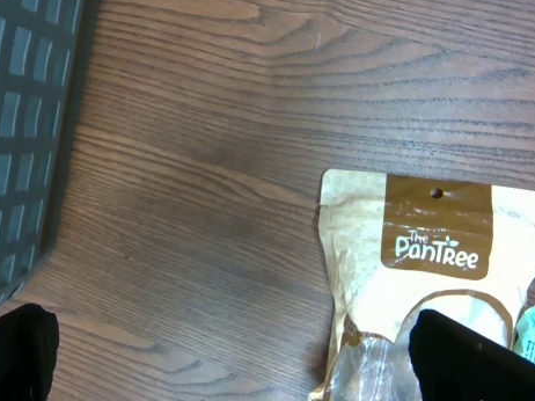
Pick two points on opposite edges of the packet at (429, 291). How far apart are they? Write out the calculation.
True span ≈ 13.2 cm
Edges: (330, 285), (526, 297)
Span in pixels = √((526 - 330)² + (297 - 285)²) = 196 px
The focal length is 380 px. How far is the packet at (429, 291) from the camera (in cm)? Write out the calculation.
Depth = focal length · true span / span in pixels = 380 · 13.2 / 196 = 25.6 cm
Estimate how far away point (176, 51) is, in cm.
29.2
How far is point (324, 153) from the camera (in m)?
0.28
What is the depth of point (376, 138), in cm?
27.0
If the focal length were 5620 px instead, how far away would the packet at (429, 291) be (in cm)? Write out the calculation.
Depth = focal length · true span / span in pixels = 5620 · 13.2 / 196 = 378.5 cm
